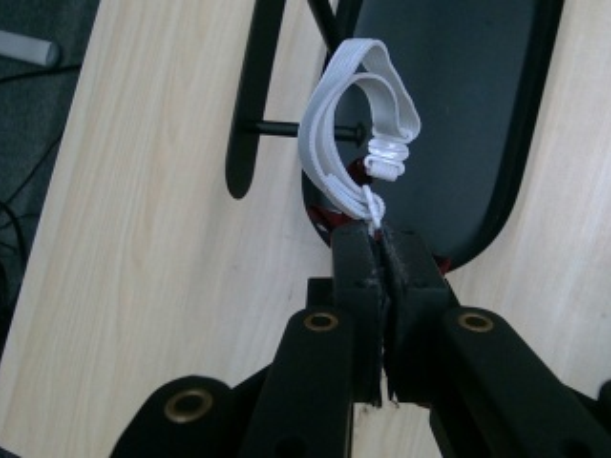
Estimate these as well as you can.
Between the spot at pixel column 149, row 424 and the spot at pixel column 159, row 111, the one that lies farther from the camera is the spot at pixel column 159, row 111.
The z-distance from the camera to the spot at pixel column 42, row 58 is 127.0 cm.
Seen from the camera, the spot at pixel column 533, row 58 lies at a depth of 29.1 cm.
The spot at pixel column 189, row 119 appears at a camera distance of 36.9 cm.
